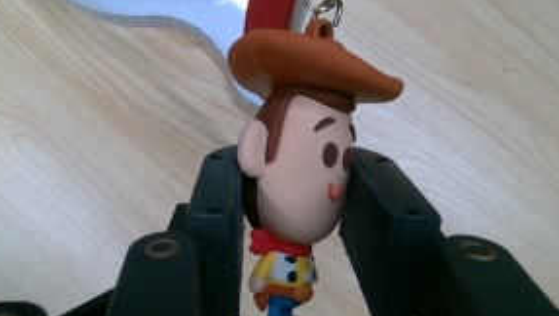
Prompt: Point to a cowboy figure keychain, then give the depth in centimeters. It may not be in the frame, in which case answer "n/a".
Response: column 295, row 188, 9.1 cm

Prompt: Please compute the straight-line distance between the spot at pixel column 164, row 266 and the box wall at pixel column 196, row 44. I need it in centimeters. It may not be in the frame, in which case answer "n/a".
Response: n/a

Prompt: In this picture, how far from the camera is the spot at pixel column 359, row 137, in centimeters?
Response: 28.6

